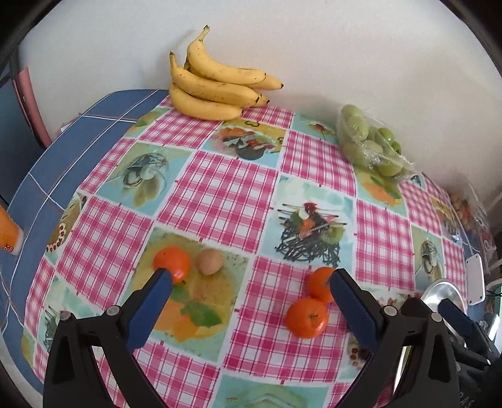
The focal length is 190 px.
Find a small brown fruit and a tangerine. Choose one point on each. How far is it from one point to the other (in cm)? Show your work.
Small brown fruit: at (210, 261), depth ≈ 17.4 cm
Tangerine: at (172, 263), depth ≈ 16.0 cm
Gap in the image plane ≈ 3.3 cm
Depth gap = 17.4 - 16.0 = 1.4 cm
Distance = √(gap in the image plane² + depth gap²) = √(3.3² + 1.4²) = 3.6 cm
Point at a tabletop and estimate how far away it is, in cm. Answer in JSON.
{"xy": [226, 195], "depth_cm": 23.8}
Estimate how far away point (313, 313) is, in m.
0.146
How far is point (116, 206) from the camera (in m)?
0.210
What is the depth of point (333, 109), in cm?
34.3
